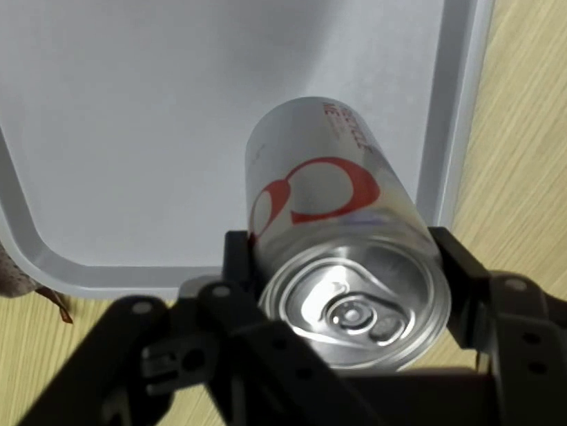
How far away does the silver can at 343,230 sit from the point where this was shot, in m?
Around 0.138 m.

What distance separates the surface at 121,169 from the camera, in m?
Around 0.325 m.

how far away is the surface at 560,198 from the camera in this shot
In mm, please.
Around 341 mm.

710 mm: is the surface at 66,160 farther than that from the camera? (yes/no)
No.

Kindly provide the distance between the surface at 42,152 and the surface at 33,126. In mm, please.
Around 19 mm.

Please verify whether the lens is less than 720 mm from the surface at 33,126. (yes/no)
Yes.

